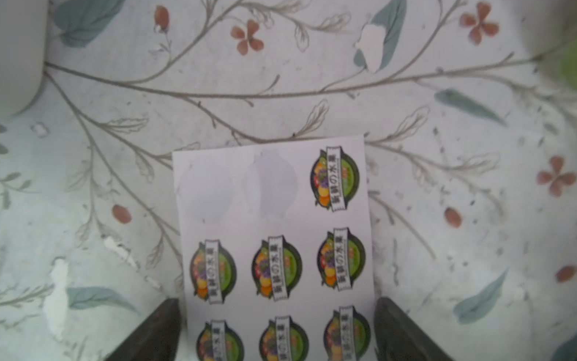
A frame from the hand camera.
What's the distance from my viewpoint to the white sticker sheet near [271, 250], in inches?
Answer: The camera is 3.7 in from the white sticker sheet near [271, 250].
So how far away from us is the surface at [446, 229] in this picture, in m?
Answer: The camera is 0.096 m from the surface at [446, 229].
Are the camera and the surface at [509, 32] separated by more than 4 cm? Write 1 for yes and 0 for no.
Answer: 1
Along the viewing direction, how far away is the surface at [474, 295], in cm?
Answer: Maybe 9.9 cm.
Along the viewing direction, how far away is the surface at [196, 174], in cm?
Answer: 9.2 cm or so.
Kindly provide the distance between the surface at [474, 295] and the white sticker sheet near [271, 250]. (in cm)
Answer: 8.1 cm
